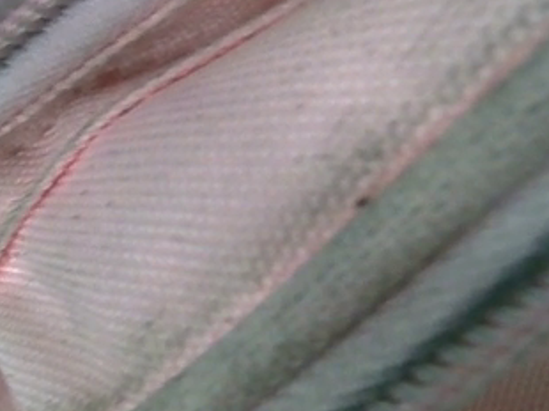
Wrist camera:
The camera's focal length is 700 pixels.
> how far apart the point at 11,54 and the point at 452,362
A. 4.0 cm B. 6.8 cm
A. 4.0 cm
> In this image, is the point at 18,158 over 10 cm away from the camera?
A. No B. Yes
A. No
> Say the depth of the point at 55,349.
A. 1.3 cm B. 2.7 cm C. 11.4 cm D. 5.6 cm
D. 5.6 cm
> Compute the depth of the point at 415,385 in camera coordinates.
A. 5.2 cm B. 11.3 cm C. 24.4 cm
A. 5.2 cm
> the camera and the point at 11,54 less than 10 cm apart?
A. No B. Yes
B. Yes
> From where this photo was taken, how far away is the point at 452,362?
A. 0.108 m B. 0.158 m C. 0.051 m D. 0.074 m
C. 0.051 m
